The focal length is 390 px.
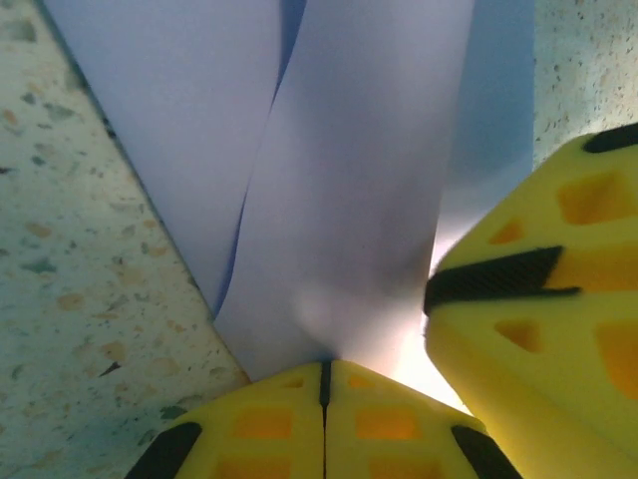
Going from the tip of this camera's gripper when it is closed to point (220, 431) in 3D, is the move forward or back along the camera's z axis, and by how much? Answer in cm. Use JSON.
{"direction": "back", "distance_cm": 3.2}

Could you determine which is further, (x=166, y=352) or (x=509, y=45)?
(x=509, y=45)

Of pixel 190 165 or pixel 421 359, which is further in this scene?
pixel 421 359

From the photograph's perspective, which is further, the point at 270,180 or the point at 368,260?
the point at 368,260

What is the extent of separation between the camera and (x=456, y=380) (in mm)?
67

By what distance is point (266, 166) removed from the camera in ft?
0.23

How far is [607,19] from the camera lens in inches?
4.80

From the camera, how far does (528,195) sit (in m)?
0.07

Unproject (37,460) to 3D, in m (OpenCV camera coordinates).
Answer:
(-0.045, 0.035, 0.061)

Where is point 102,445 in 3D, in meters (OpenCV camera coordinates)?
(-0.037, 0.036, 0.066)

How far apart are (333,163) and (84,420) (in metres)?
0.06

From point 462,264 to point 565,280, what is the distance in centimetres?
1.5

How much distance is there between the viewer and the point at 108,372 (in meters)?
0.06

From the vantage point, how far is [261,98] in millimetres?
65

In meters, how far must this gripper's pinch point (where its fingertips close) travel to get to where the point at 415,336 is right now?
0.03

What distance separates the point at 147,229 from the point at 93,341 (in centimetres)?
2.0

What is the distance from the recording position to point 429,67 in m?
0.08

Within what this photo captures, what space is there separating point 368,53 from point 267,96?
23 mm

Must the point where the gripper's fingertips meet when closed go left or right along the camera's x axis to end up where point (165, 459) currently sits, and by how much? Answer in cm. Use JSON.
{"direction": "left", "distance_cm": 2.3}

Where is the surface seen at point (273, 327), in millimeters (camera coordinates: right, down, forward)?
(-9, 18, 81)

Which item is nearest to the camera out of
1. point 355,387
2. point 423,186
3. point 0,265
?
point 0,265

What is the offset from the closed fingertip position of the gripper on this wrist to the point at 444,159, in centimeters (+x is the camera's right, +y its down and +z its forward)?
(3.1, -5.5, 0.6)

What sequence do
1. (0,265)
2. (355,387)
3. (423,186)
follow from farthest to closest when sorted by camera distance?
(423,186)
(355,387)
(0,265)

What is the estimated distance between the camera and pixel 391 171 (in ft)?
0.29

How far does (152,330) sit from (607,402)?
0.07 metres

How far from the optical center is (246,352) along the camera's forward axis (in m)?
0.08
